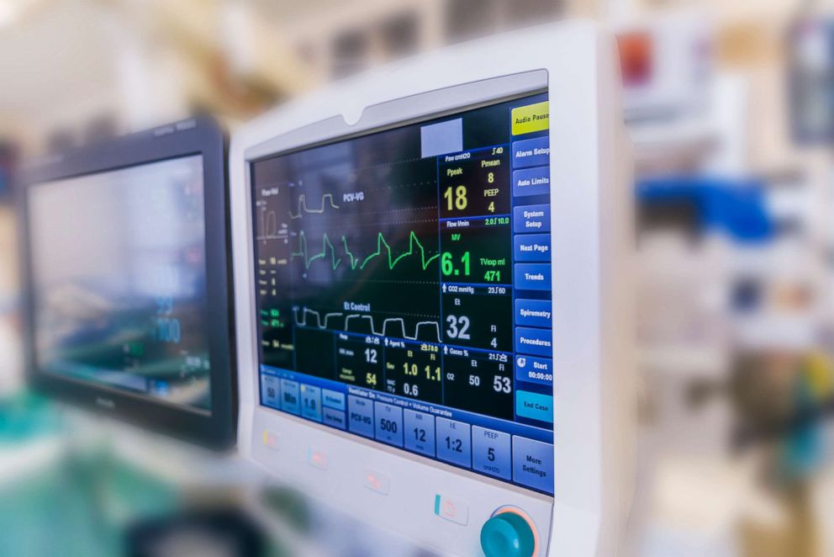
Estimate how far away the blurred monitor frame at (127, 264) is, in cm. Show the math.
Edges: (195, 118), (206, 447)
Physical span: about 36.7 cm
Span in pixels = sqrt((206 - 195)^2 + (447 - 118)^2) = 329 px
Focal length: about 450 px
Distance = focal length * physical span / span in pixels = 450 * 36.7 / 329 = 50.2 cm
